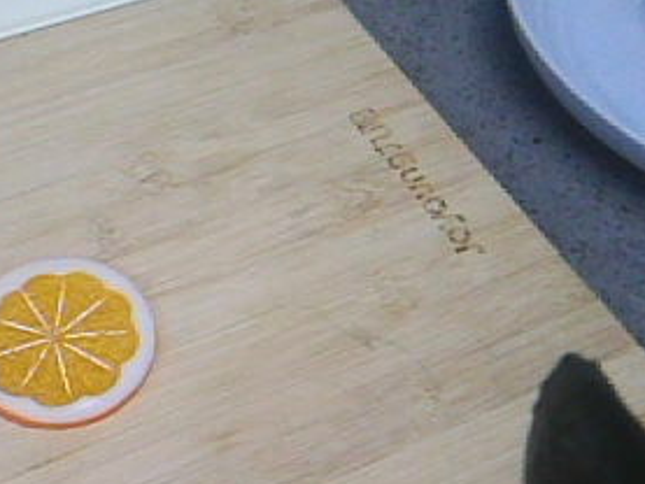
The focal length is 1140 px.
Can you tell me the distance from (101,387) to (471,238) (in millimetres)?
131

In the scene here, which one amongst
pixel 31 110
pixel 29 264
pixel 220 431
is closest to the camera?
pixel 220 431

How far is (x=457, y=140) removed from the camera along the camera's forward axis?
15.92 inches

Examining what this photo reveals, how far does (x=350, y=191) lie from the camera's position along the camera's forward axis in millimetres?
383

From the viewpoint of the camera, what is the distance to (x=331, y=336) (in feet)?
1.14

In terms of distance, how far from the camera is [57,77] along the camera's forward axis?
15.70 inches

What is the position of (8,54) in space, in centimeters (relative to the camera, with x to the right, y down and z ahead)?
(-11.3, -6.8, 40.2)

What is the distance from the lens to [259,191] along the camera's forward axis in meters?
0.38

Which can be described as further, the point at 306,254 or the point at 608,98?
the point at 608,98

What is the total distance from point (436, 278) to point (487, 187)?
0.04 metres

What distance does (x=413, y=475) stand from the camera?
1.052ft

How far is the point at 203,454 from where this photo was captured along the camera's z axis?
315 mm

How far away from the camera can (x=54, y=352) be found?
1.059ft

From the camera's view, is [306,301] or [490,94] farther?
[490,94]

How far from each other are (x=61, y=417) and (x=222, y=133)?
12.4 centimetres

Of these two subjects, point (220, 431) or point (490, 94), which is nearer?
point (220, 431)

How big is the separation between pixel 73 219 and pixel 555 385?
27.2cm

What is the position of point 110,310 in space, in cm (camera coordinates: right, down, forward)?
(-6.3, 2.1, 33.5)

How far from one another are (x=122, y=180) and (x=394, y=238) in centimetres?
9.1

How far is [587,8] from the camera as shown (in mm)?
464

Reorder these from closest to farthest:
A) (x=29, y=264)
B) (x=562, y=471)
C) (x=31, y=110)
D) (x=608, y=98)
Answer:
(x=562, y=471) → (x=29, y=264) → (x=31, y=110) → (x=608, y=98)

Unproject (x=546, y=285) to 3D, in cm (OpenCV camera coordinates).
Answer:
(6.8, 1.3, 36.9)

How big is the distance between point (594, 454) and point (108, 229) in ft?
0.91
